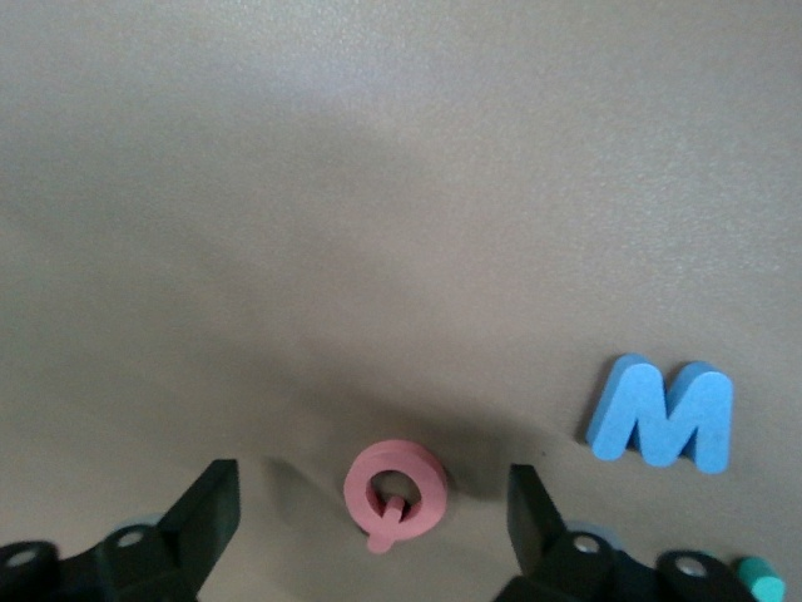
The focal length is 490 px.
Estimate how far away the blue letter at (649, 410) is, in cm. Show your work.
True size ≈ 3.6 cm
Opposite edges: (599, 404), (730, 420)
Size in the image = √((730 − 599)² + (420 − 404)²) = 132 px
Depth = focal length × true size ÷ size in the image = 490 × 3.6 ÷ 132 = 13.4 cm
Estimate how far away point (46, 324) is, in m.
0.157
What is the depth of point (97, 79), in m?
0.138
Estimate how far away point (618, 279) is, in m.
0.137
